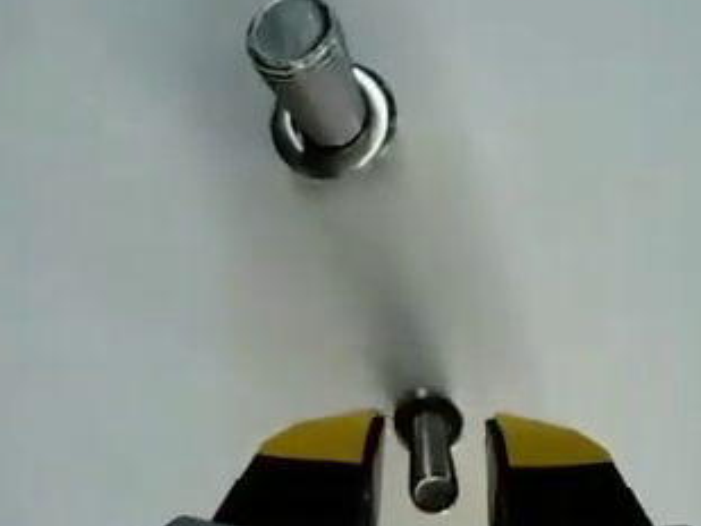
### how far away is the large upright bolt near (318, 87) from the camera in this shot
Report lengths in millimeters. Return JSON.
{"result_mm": 95}

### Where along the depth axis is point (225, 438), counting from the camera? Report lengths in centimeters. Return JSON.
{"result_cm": 15.0}

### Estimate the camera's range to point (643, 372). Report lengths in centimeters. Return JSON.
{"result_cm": 13.2}

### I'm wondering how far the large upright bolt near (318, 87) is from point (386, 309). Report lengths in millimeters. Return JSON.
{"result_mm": 73}

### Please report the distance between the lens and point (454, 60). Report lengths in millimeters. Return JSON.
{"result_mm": 145}

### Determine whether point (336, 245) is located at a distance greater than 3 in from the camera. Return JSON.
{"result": true}

